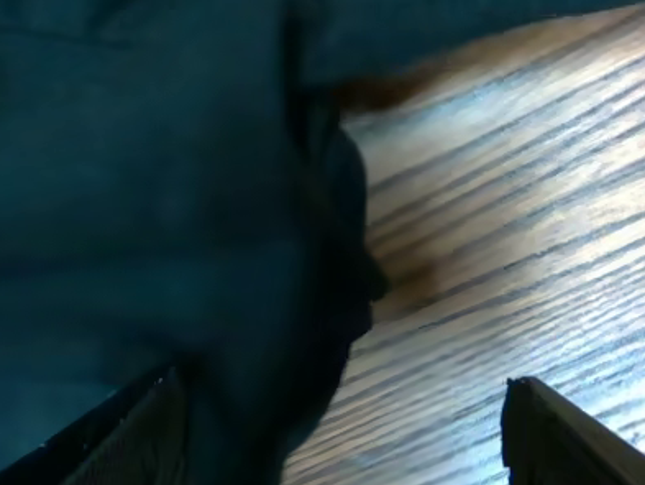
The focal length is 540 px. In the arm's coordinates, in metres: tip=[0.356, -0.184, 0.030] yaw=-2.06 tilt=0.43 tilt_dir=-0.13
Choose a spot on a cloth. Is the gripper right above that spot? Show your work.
Cloth: pixel (155, 130)
Where the gripper would land: (367, 338)
Gap right in the picture ≈ -0.046 m
Gap up in the picture ≈ 0.049 m
Picture right, in the arm's axes = (cos(yaw), sin(yaw)) = (cos(-2.06), sin(-2.06)) = (-0.470, -0.883)
Picture up, in the arm's axes = (-sin(yaw), cos(yaw)) = (0.883, -0.470)
Move = gap right × picture right + gap up × picture up = -0.046 × (-0.470, -0.883) + 0.049 × (0.883, -0.470) = (0.065, 0.018) m
New position = tip + move = (0.356, -0.184) + (0.065, 0.018) = (0.421, -0.166) m
Length of the move = √(0.065² + 0.018²) = 0.067 m
Lined up (within 0.02 m)? 0.067 ≥ 0.02, so no
